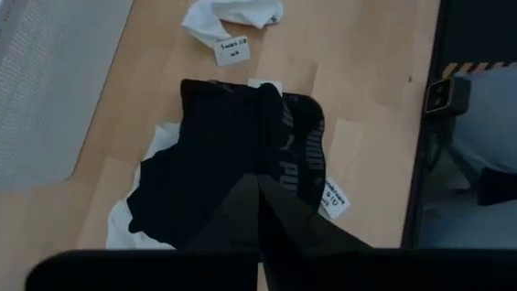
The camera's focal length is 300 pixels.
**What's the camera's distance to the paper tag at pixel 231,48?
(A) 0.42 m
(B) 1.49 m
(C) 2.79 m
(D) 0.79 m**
(A)

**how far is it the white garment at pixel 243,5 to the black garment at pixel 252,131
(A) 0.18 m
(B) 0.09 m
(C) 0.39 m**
(A)

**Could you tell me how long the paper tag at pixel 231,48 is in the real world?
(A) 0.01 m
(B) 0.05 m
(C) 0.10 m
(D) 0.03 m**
(B)

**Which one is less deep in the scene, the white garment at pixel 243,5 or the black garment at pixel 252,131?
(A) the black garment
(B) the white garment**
(A)

